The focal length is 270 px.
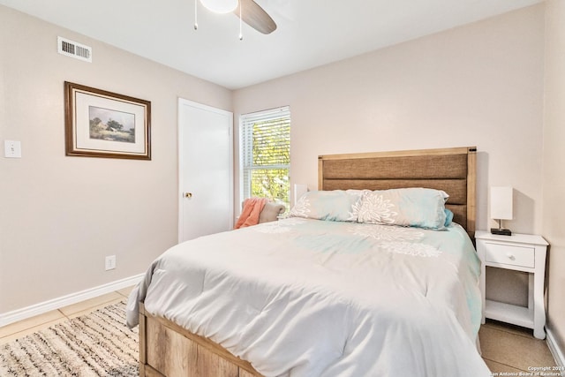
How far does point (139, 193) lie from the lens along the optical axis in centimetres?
295

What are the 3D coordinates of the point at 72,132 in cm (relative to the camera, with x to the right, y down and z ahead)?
(-189, -50, 243)

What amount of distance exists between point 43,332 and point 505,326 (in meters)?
3.46

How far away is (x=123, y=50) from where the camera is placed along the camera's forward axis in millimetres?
2773

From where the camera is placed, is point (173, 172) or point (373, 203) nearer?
point (373, 203)

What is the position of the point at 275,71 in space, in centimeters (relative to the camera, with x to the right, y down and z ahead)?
(-8, -146, 338)

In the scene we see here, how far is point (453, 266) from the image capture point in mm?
1195

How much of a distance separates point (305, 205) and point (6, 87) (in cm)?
262

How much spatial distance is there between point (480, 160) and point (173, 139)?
320 centimetres

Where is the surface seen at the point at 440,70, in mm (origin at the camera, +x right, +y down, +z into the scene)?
(1464, -1099, 2504)

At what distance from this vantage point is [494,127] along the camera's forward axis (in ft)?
7.47

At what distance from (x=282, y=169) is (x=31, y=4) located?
277 centimetres

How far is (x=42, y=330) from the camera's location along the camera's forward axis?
6.60 feet

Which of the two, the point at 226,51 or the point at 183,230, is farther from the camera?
the point at 183,230

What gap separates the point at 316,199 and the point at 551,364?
6.20ft

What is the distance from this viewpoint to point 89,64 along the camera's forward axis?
2533 mm

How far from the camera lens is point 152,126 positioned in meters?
3.06

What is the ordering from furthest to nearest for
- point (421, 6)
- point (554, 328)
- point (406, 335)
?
point (421, 6), point (554, 328), point (406, 335)

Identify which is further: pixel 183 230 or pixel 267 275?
pixel 183 230

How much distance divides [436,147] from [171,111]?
2923mm

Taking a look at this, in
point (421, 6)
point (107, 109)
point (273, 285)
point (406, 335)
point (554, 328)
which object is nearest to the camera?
point (406, 335)

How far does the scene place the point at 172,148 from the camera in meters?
3.27

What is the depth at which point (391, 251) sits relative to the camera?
1.42 meters
